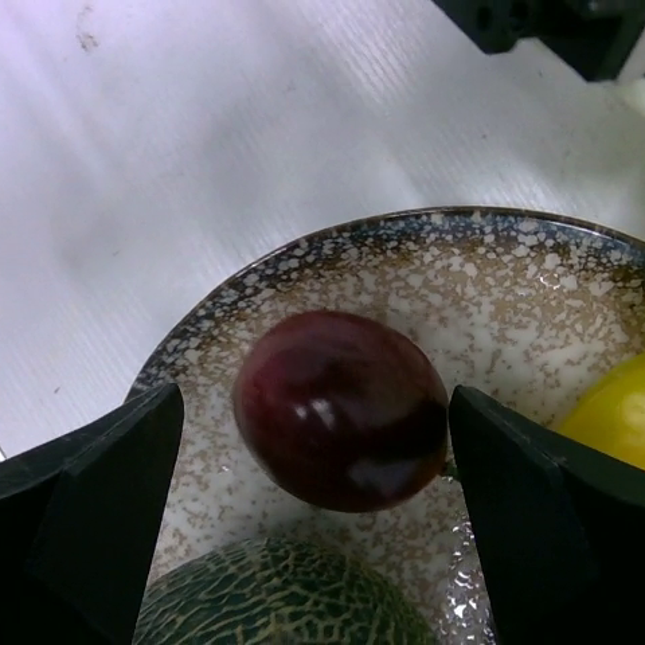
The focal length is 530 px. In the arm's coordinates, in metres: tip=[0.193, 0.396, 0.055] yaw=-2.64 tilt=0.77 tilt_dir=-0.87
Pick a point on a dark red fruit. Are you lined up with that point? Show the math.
Dark red fruit: at (341, 427)
Going straight down, the gripper lands at: (313, 394)
Error right in the picture: about 0.009 m
Error up in the picture: about -0.006 m
Picture right, in the arm's axes = (cos(yaw), sin(yaw)) = (cos(-2.64), sin(-2.64)) = (-0.877, -0.481)
Picture up, in the arm's axes = (-sin(yaw), cos(yaw)) = (0.481, -0.877)
Move = error right * picture right + error up * picture up = 0.009 * (-0.877, -0.481) + (-0.006) * (0.481, -0.877) = (-0.011, 0.001) m
Target = tip + move = (0.193, 0.396) + (-0.011, 0.001) = (0.182, 0.397) m
Length of the move = sqrt((-0.011)^2 + 0.001^2) = 0.011 m
Lined up (within 0.02 m)? 0.011 < 0.02, so yes
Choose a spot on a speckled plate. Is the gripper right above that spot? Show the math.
Speckled plate: at (520, 303)
Going straight down, the gripper lands at: (313, 394)
Error right in the picture: about 0.061 m
Error up in the picture: about 0.024 m
Picture right, in the arm's axes = (cos(yaw), sin(yaw)) = (cos(-2.64), sin(-2.64)) = (-0.877, -0.481)
Picture up, in the arm's axes = (-sin(yaw), cos(yaw)) = (0.481, -0.877)
Move = error right * picture right + error up * picture up = 0.061 * (-0.877, -0.481) + 0.024 * (0.481, -0.877) = (-0.042, -0.050) m
Target = tip + move = (0.193, 0.396) + (-0.042, -0.050) = (0.151, 0.346) m
Length of the move = sqrt((-0.042)^2 + (-0.050)^2) = 0.065 m
Lined up (within 0.02 m)? 0.065 >= 0.02, so no
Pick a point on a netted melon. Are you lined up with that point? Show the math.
Netted melon: at (278, 601)
Going straight down, the gripper lands at: (313, 394)
Error right in the picture: about -0.003 m
Error up in the picture: about -0.045 m
Picture right, in the arm's axes = (cos(yaw), sin(yaw)) = (cos(-2.64), sin(-2.64)) = (-0.877, -0.481)
Picture up, in the arm's axes = (-sin(yaw), cos(yaw)) = (0.481, -0.877)
Move = error right * picture right + error up * picture up = -0.003 * (-0.877, -0.481) + (-0.045) * (0.481, -0.877) = (-0.019, 0.041) m
Target = tip + move = (0.193, 0.396) + (-0.019, 0.041) = (0.174, 0.437) m
Length of the move = sqrt((-0.019)^2 + 0.041^2) = 0.045 m
Lined up (within 0.02 m)? 0.045 >= 0.02, so no
